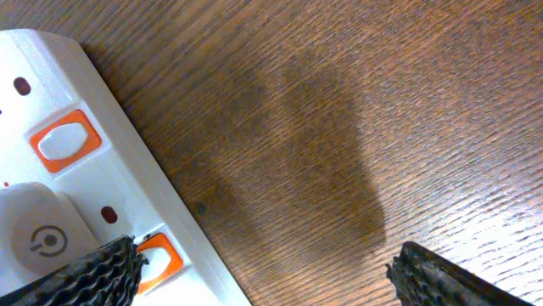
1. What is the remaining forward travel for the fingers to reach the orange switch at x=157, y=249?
0.5cm
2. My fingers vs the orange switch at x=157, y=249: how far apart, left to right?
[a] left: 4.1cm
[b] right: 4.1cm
a
